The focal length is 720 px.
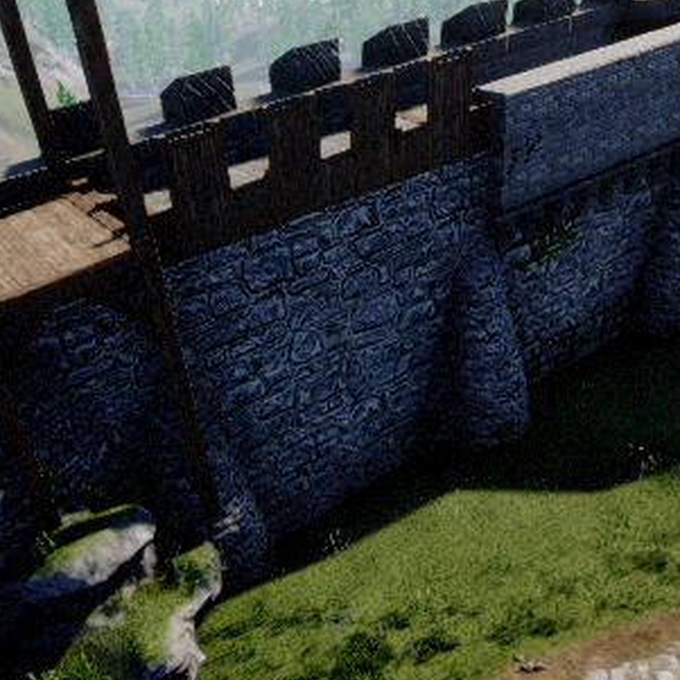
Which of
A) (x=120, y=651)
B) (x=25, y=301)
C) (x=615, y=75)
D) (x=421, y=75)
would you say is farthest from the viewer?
(x=421, y=75)

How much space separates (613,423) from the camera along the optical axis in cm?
1983

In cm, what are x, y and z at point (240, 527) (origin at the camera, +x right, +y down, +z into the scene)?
(-219, 412, 1528)

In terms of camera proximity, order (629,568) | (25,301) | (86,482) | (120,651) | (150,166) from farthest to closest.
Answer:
(150,166) → (629,568) → (86,482) → (120,651) → (25,301)

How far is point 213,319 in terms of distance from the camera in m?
14.5

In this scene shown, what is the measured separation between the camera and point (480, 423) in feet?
63.7

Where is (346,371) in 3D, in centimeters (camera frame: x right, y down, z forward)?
(12, 83, 1733)

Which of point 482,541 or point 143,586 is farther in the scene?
point 482,541

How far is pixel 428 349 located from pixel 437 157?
4836mm

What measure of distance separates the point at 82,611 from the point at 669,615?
35.5 feet

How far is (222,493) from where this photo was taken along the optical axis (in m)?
14.9

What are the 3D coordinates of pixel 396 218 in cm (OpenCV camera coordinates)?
(120, -260, 1645)

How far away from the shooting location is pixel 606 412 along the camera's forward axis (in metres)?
20.4

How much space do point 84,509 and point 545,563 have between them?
9533 millimetres

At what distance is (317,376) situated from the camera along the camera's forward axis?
1680 centimetres

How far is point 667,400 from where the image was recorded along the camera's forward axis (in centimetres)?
2025

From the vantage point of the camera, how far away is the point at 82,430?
1333 centimetres

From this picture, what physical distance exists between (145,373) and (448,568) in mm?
7720

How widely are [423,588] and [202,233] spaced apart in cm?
853

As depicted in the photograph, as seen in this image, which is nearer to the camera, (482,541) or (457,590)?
(457,590)

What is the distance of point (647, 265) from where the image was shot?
23.4 metres

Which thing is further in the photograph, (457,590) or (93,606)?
(457,590)

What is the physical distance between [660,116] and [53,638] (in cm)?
1908
